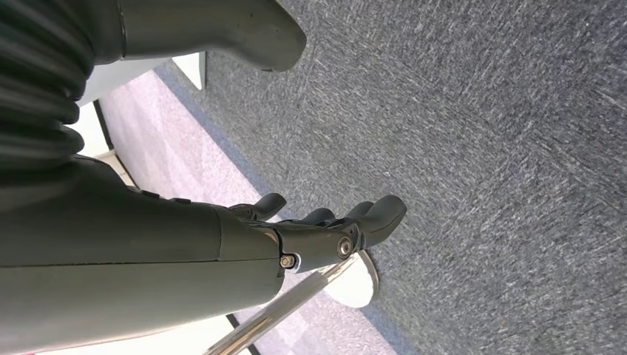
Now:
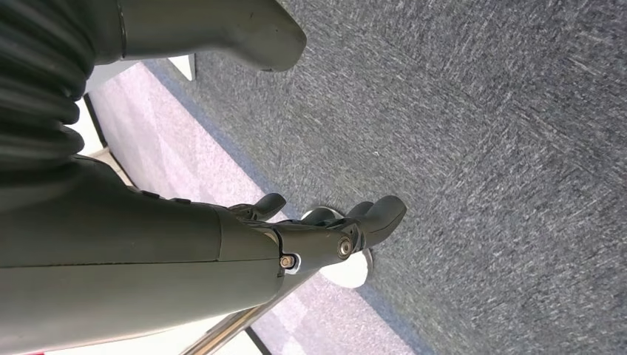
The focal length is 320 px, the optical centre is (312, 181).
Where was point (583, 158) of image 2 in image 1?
[607, 193]
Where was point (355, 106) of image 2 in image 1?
[367, 125]
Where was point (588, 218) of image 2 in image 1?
[610, 255]
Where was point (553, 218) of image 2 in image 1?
[572, 252]
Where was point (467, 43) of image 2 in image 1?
[488, 69]
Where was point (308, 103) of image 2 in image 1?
[319, 119]
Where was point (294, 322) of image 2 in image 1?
[294, 337]
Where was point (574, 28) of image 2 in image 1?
[602, 60]
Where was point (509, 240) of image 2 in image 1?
[523, 271]
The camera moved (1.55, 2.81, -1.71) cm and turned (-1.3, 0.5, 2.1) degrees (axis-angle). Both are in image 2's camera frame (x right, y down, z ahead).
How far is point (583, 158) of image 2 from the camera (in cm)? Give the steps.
Match in image 1: (607, 193)
Lens distortion: small
Corrected for the turn = (607, 193) rotated by (1.3, -0.5, -2.1) degrees = (602, 175)
Parallax in x = 602 − 583 = 19 px
Pixels from centre = 602 − 312 = 290 px
Depth = (focal length × move right − pixels from centre × move ahead) / parallax = (320 × 1.55 − 290 × (-1.71)) / 19 = (496 − (-495.9)) / 19 = 991.9 / 19 = 52.2 cm
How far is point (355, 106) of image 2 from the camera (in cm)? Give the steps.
Match in image 1: (367, 125)
Lens distortion: small
Corrected for the turn = (367, 125) rotated by (1.3, -0.5, -2.1) degrees = (362, 116)
Parallax in y = 116 − 106 = 10 px
Pixels from centre = 116 − 181 = -65 px
Depth = (focal length × move down − pixels from centre × move ahead) / parallax = (320 × 2.81 − (-65) × (-1.71)) / 10 = (899.2 − 111.15) / 10 = 788.05 / 10 = 78.8 cm
